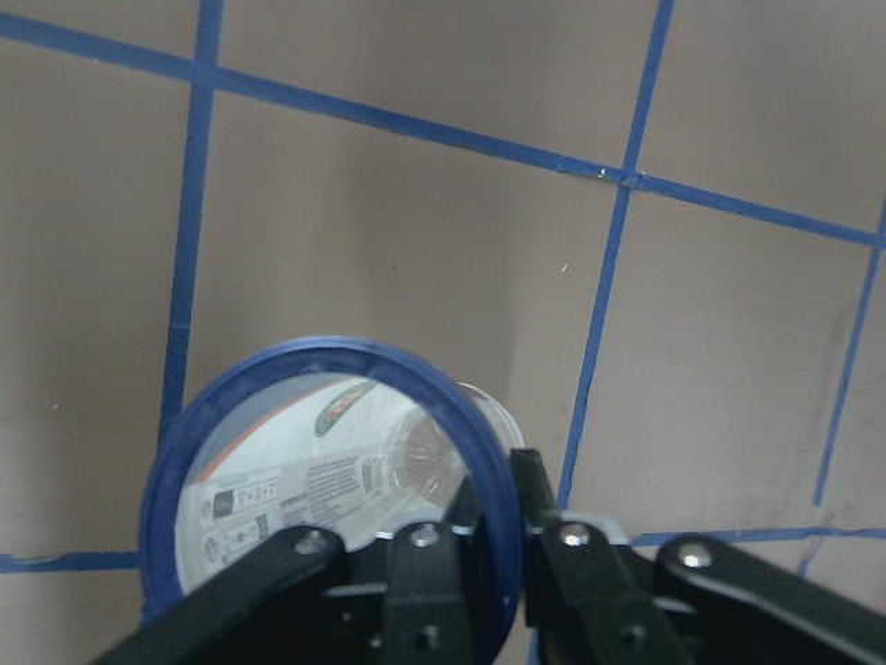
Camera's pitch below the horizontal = 65°
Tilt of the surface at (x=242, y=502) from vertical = 57°
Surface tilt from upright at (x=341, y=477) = 45°
